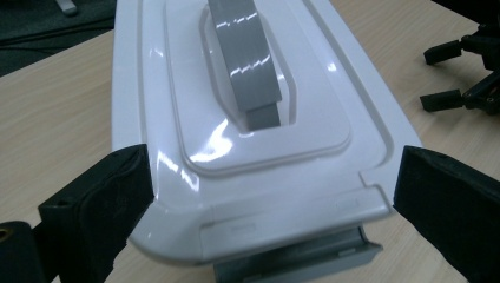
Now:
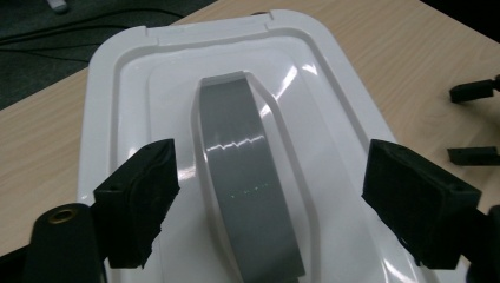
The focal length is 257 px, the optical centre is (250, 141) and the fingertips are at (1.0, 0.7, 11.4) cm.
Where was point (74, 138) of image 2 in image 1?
[100, 84]
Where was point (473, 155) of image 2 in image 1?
[440, 98]
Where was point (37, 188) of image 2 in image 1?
[63, 123]
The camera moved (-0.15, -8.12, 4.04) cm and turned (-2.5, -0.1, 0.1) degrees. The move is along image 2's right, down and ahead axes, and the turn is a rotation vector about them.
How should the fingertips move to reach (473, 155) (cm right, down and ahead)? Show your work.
In image 1: (440, 98)
Lens distortion: small
Corrected for the turn = (440, 98) rotated by (2.5, 0.1, -0.1) degrees = (442, 86)
Parallax in y = 86 − 155 = -69 px
Pixels from centre = 86 − 141 = -55 px
Depth = (focal length × move down − pixels from centre × move ahead) / parallax = (257 × (-8.12) − (-55) × 4.04) / (-69) = (-2086.84 − (-222.2)) / (-69) = -1864.64 / (-69) = 27.0 cm
Right of the camera ≈ 23.8 cm
Down from the camera ≈ 1.4 cm
From the fingertips = (right, down, depth) − fingertips = (23.8, 1.4, 27.0) − (1.0, 0.7, 11.4) = (22.8, 0.7, 15.6) cm
Between the fingers? no
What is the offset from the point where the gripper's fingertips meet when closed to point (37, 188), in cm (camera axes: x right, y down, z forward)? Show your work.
In image 1: (63, 123)
Lens distortion: small
Corrected for the turn = (63, 123) rotated by (2.5, 0.1, -0.1) degrees = (63, 112)
Parallax in y = 112 − 188 = -76 px
Pixels from centre = 112 − 141 = -29 px
Depth = (focal length × move down − pixels from centre × move ahead) / parallax = (257 × (-8.12) − (-29) × 4.04) / (-76) = (-2086.84 − (-117.16)) / (-76) = -1969.68 / (-76) = 25.9 cm
Right of the camera ≈ -21.7 cm
Down from the camera ≈ 4.7 cm
From the fingertips = (right, down, depth) − fingertips = (-21.7, 4.7, 25.9) − (1.0, 0.7, 11.4) = (-22.7, 4.0, 14.5) cm
Between the fingers? no
